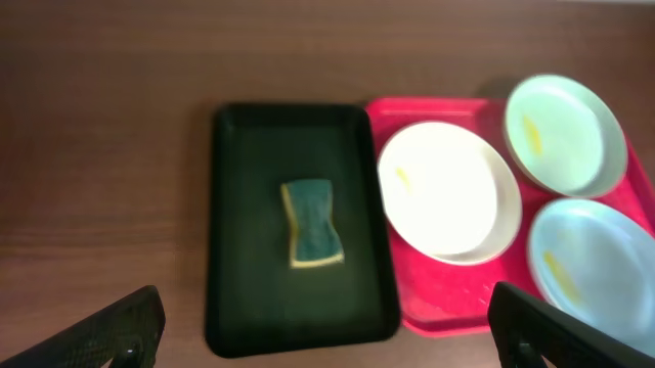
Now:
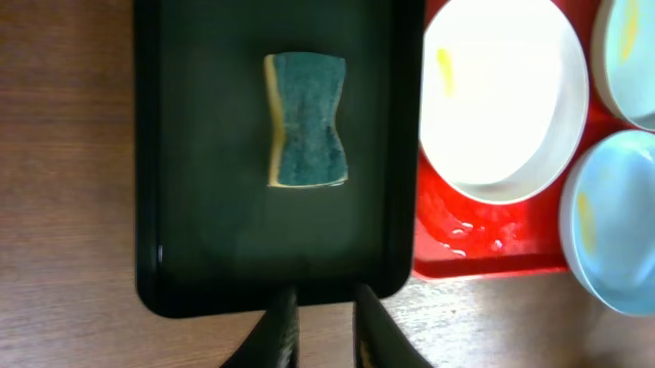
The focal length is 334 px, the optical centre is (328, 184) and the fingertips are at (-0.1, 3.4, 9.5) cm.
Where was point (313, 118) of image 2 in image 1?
[313, 216]
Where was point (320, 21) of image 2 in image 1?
[314, 162]
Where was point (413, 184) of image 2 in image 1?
[388, 252]
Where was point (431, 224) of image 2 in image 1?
[421, 290]
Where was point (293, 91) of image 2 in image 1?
[299, 201]
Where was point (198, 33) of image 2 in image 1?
[242, 178]
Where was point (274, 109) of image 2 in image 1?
[289, 214]
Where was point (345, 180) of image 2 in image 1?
[343, 256]
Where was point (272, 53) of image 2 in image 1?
[284, 182]
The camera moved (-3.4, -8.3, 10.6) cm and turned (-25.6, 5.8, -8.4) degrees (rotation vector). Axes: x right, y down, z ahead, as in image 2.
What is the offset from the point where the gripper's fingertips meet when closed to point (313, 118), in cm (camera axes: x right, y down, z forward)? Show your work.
In image 1: (313, 216)
Lens distortion: small
Corrected for the turn = (313, 216) rotated by (25.6, -5.8, 8.4) degrees = (283, 56)
Disparity in y = 56 - 118 = -62 px
Pixels from centre = 56 - 184 = -128 px
Depth = (focal length * move down - pixels from centre * move ahead) / disparity = (334 * (-8.3) - (-128) * 10.6) / (-62) = (-2772.2 - (-1356.8)) / (-62) = -1415.4 / (-62) = 22.8 cm
Right of the camera = (x - centre x) * depth / focal length = (313 - 328) * 22.8 / 334 = -1.0 cm
Down from the camera = (y - centre y) * depth / focal length = (118 - 184) * 22.8 / 334 = -4.5 cm
From the fingertips = (right, down, depth) - fingertips = (-1.0, -4.5, 22.8) - (-0.1, 3.4, 9.5) = (-0.9, -7.9, 13.3) cm
Between the fingers? no
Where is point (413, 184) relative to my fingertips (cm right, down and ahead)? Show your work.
In image 1: (388, 252)
Lens distortion: small
Corrected for the turn = (388, 252) rotated by (25.6, -5.8, 8.4) degrees = (354, 106)
Disparity in y = 106 - 184 = -78 px
Pixels from centre = 106 - 184 = -78 px
Depth = (focal length * move down - pixels from centre * move ahead) / disparity = (334 * (-8.3) - (-78) * 10.6) / (-78) = (-2772.2 - (-826.8)) / (-78) = -1945.4 / (-78) = 24.9 cm
Right of the camera = (x - centre x) * depth / focal length = (413 - 328) * 24.9 / 334 = 6.3 cm
Down from the camera = (y - centre y) * depth / focal length = (184 - 184) * 24.9 / 334 = 0.0 cm
From the fingertips = (right, down, depth) - fingertips = (6.3, 0.0, 24.9) - (-0.1, 3.4, 9.5) = (6.4, -3.4, 15.4) cm
Between the fingers? no
